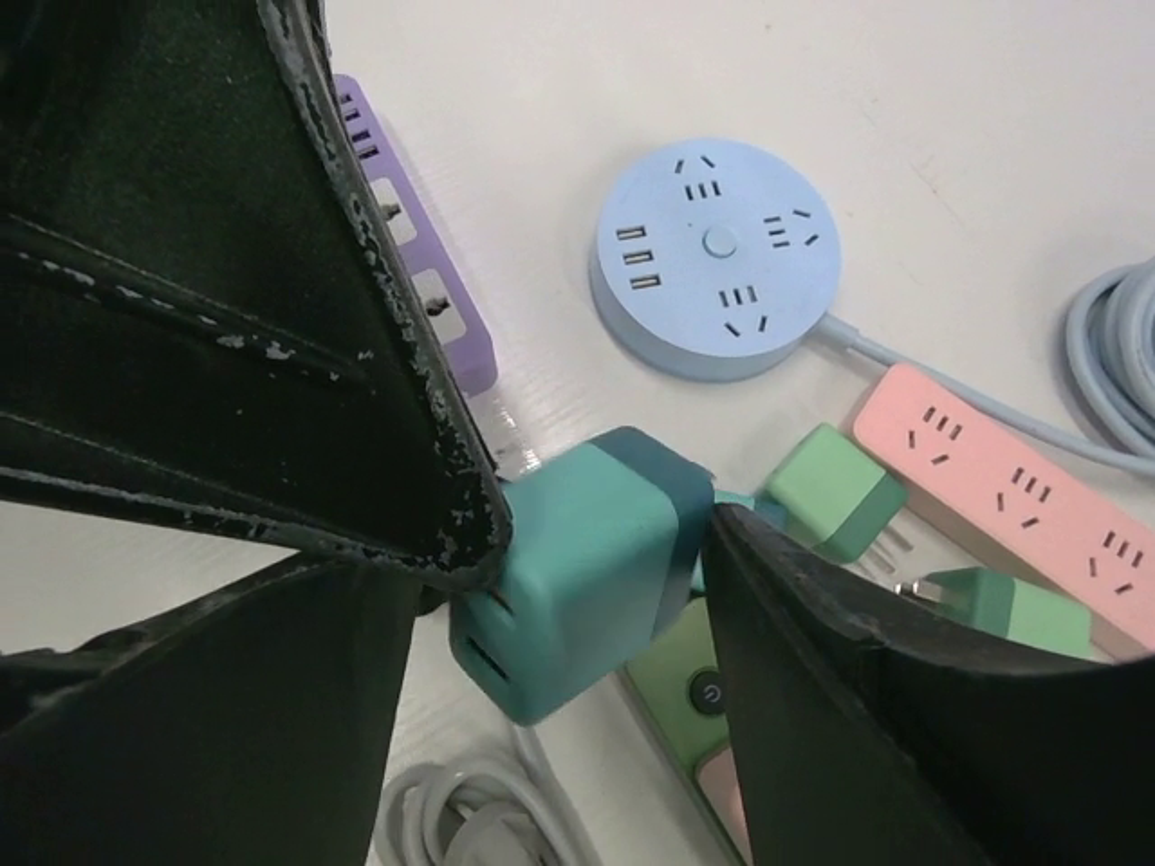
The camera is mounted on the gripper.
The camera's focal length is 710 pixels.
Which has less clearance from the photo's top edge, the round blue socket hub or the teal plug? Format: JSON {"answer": "the round blue socket hub"}
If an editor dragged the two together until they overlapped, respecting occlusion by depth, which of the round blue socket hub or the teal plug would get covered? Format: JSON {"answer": "the round blue socket hub"}
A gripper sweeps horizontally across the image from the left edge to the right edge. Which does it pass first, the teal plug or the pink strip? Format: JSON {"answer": "the teal plug"}
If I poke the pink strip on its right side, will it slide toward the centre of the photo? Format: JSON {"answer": "yes"}
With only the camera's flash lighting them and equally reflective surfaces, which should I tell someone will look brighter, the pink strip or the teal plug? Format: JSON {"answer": "the teal plug"}
